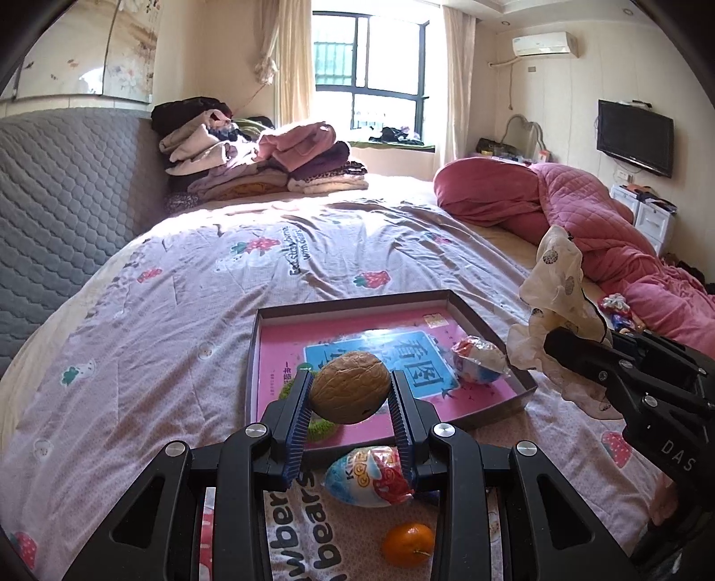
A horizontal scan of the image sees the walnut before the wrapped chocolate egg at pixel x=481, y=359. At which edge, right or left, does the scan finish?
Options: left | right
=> right
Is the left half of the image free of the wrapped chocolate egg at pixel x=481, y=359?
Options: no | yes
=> yes
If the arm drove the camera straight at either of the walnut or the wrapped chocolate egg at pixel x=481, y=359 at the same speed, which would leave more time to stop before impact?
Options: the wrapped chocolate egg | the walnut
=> the wrapped chocolate egg
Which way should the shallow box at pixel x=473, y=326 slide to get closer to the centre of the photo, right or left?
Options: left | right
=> left
